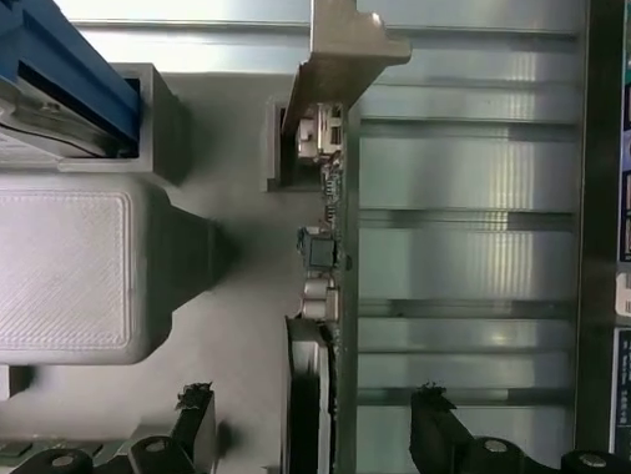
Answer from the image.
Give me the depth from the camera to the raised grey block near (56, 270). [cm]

6.8 centimetres.

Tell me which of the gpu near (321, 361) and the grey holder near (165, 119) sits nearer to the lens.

The gpu.

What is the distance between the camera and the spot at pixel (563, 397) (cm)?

22.3 centimetres.

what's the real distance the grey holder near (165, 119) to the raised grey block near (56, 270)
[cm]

12.7 centimetres.

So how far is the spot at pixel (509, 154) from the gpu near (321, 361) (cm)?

13.8 centimetres.

